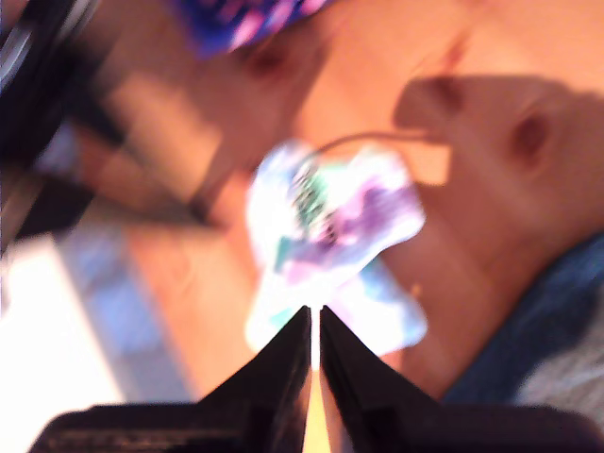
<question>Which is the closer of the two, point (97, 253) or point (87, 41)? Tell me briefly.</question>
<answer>That's point (87, 41).</answer>
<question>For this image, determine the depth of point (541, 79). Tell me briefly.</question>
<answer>It's about 24.6 centimetres away.</answer>
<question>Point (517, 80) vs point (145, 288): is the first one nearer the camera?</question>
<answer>Yes.</answer>
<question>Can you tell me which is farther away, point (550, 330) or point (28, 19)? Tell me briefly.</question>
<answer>Point (550, 330) is more distant.</answer>
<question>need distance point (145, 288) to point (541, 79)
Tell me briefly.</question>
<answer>33.3 centimetres or so.</answer>
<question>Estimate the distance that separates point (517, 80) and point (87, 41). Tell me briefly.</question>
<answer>It comes to 22.6 centimetres.</answer>
